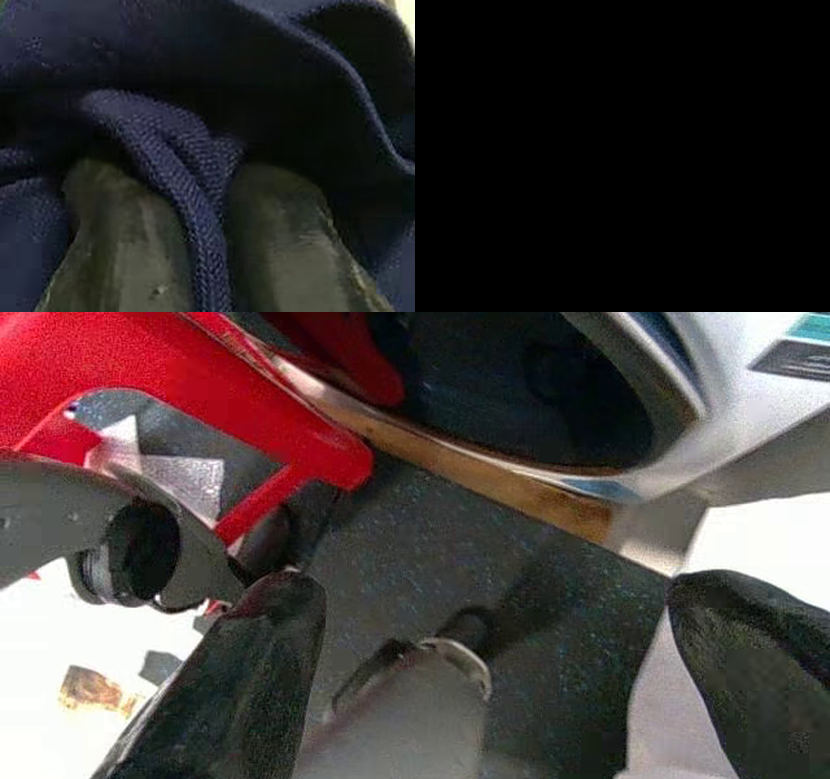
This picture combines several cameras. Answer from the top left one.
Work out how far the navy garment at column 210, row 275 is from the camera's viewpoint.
73 mm
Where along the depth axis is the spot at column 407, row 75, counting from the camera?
101 mm
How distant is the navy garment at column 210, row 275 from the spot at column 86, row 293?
16 mm
